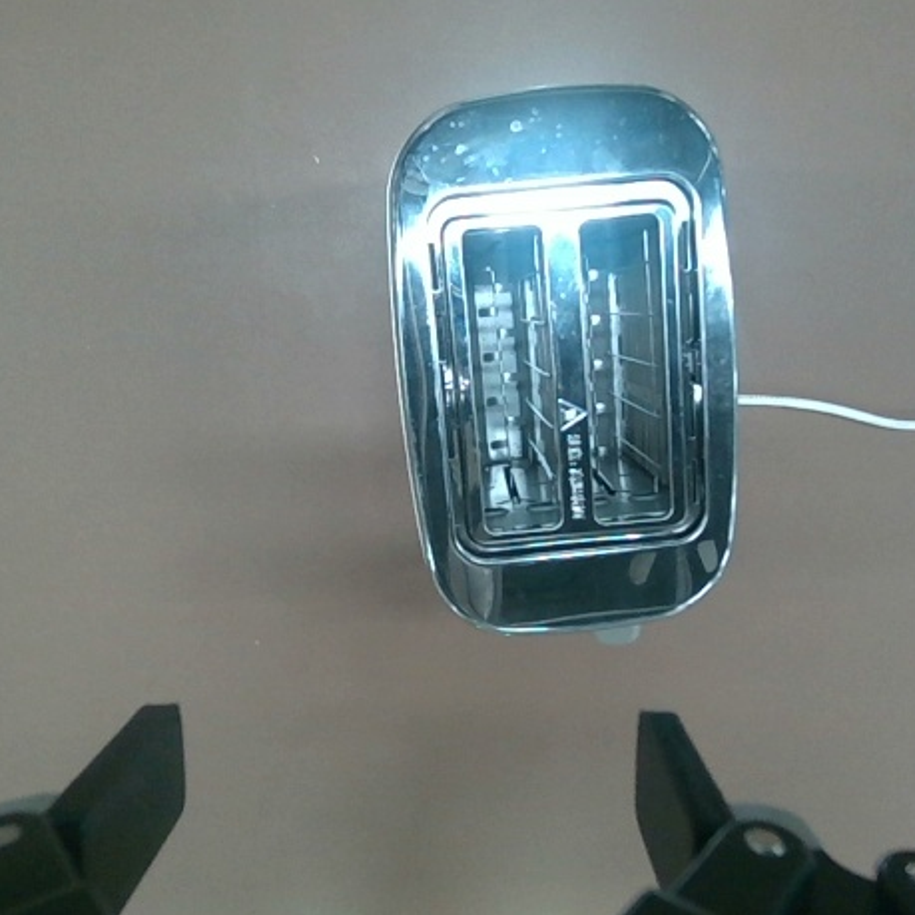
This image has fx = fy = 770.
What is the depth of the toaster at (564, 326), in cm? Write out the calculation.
Physical span ≈ 24.4 cm
Edge pixels: (545, 90), (589, 627)
Span in pixels = √((589 - 545)² + (627 - 90)²) = 539 px
Distance from the camera = focal length · physical span / span in pixels = 770 · 24.4 / 539 = 34.9 cm
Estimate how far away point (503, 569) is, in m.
0.362
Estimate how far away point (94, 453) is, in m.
0.536
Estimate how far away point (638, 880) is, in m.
0.604
